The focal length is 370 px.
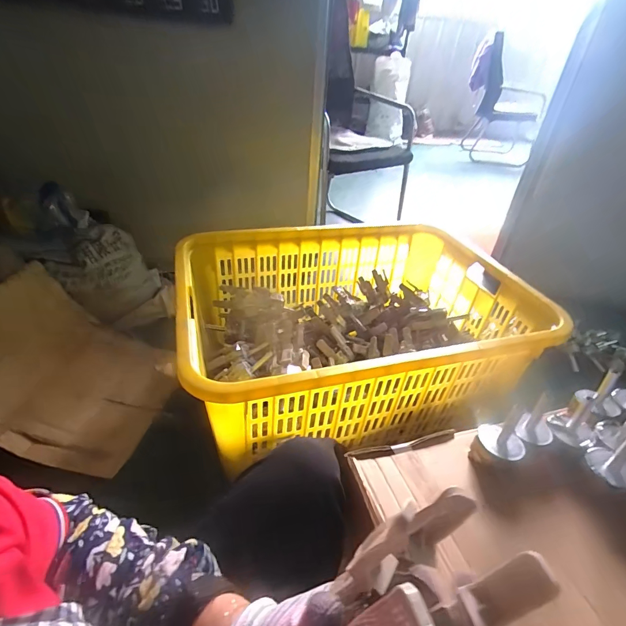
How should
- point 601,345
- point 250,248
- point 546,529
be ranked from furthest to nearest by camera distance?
point 601,345 → point 250,248 → point 546,529

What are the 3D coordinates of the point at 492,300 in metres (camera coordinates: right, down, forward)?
(0.482, -0.033, 0.988)

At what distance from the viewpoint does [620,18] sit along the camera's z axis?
115.0 cm

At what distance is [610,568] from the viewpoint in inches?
16.24

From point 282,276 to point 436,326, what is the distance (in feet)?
1.536

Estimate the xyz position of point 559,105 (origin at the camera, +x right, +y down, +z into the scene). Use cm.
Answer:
(93.6, -78.5, 139.4)

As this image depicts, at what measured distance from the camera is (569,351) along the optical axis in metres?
1.270

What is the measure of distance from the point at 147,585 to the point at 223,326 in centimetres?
82.2

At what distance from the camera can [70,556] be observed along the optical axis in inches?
11.01

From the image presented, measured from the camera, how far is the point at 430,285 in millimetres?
1218

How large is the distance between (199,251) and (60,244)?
0.411 m

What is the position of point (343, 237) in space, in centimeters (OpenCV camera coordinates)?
(9.3, -22.8, 110.8)

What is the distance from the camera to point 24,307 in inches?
36.76

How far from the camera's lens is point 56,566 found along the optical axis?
0.271 m

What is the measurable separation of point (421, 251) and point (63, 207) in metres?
1.116

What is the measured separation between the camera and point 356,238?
44.29 inches

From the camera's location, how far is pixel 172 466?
2.847 feet

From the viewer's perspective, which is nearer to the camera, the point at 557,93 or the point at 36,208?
the point at 36,208

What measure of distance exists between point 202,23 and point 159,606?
129.7cm

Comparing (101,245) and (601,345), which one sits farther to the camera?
(601,345)

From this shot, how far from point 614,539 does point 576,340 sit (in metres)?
1.033

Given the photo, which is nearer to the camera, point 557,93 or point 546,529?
point 546,529

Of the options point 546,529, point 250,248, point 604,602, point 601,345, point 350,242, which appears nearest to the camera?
point 604,602
